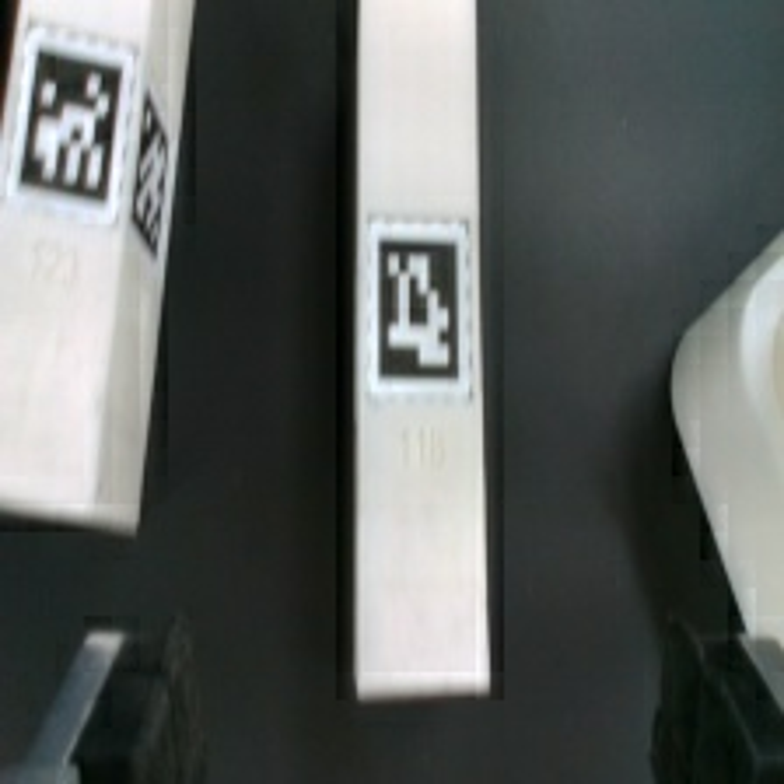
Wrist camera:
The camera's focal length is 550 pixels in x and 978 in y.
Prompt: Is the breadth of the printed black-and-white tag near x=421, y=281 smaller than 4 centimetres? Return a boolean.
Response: True

